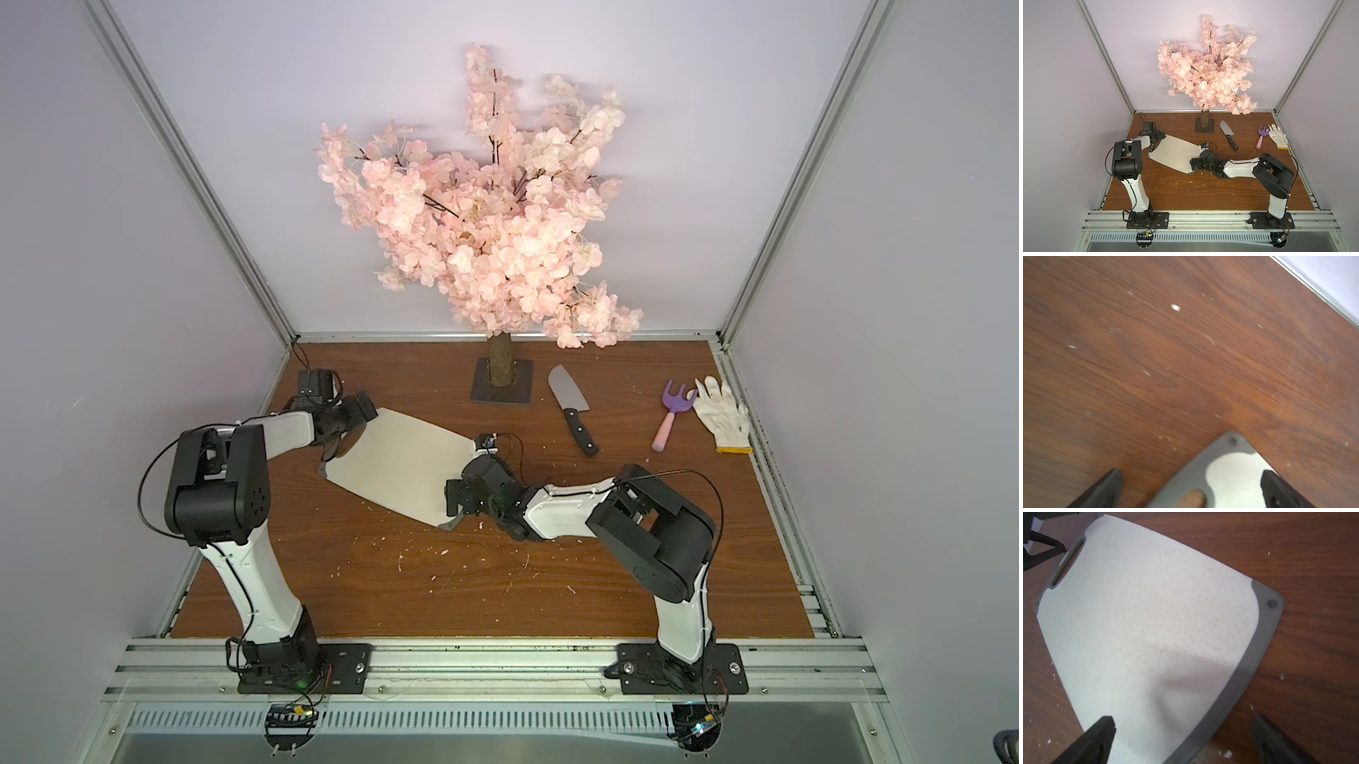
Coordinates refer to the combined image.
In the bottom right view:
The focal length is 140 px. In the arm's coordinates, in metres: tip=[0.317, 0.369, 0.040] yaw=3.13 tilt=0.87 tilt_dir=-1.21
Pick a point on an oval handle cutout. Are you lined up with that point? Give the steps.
Oval handle cutout: pixel (1071, 560)
Spot straight below the gripper: (1189, 714)
Error right in the image ≈ -0.235 m
Error up in the image ≈ 0.237 m
Image right, in the arm's axes = (cos(yaw), sin(yaw)) = (cos(3.13), sin(3.13)) = (-1.000, 0.012)
Image up, in the arm's axes = (-sin(yaw), cos(yaw)) = (-0.012, -1.000)
Move = error right × image right + error up × image up = -0.235 × (-1.000, 0.012) + 0.237 × (-0.012, -1.000) = (0.232, -0.240) m
Target = tip + move = (0.317, 0.369) + (0.232, -0.240) = (0.549, 0.129) m
Length of the move = √(0.232² + (-0.240)²) = 0.334 m
Lined up (within 0.02 m)? 0.334 ≥ 0.02, so no
